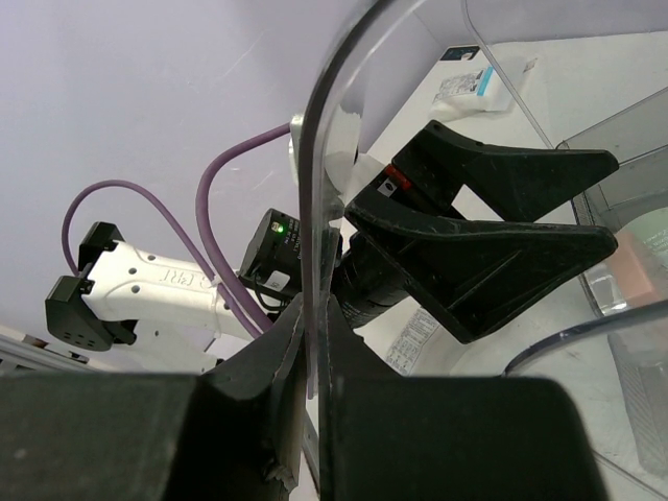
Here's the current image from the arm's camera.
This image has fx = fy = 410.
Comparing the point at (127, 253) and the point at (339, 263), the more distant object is the point at (127, 253).
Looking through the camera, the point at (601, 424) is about 34.8 centimeters away.
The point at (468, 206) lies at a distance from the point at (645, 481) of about 37.6 centimeters.
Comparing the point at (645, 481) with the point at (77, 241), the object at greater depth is the point at (77, 241).
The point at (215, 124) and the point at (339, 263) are 59.9 centimeters apart.
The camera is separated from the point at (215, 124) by 79.6 centimeters.
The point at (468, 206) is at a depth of 59.2 centimeters.
